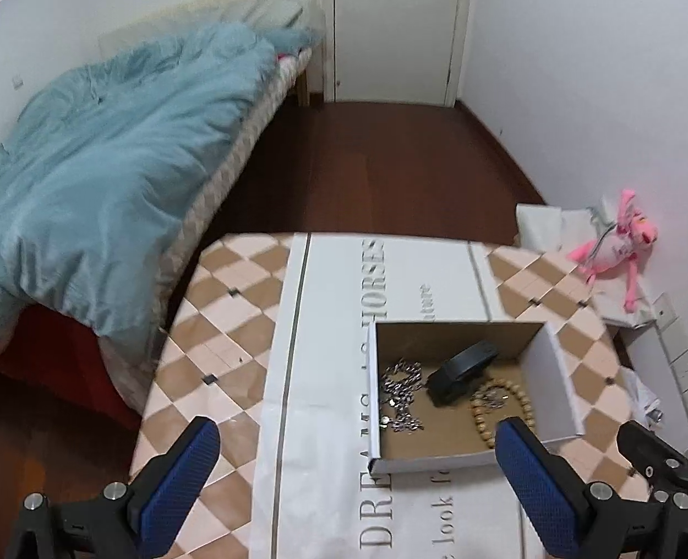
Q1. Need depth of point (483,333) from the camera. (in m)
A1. Relative to the camera, point (483,333) sits at a depth of 0.298 m.

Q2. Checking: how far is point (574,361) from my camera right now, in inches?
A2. Seen from the camera, point (574,361) lies at a depth of 13.0 in.

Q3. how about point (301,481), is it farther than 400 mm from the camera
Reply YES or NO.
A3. NO

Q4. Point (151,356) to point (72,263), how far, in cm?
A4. The segment joining point (151,356) and point (72,263) has a length of 16.7 cm.

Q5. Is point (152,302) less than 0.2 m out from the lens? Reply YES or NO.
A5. NO

